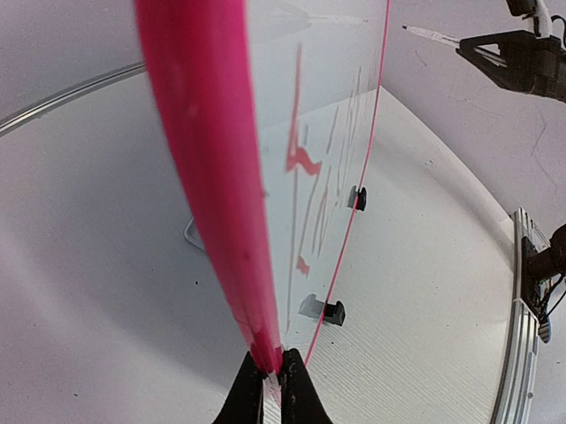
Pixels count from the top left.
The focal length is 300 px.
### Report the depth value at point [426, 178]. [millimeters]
around 501 mm

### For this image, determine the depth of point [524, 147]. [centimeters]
around 51.9 cm

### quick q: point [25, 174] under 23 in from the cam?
yes

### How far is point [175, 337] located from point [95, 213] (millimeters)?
around 138 mm

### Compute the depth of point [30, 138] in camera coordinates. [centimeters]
around 26.0 cm

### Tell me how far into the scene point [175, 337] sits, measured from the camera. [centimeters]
around 22.4 cm

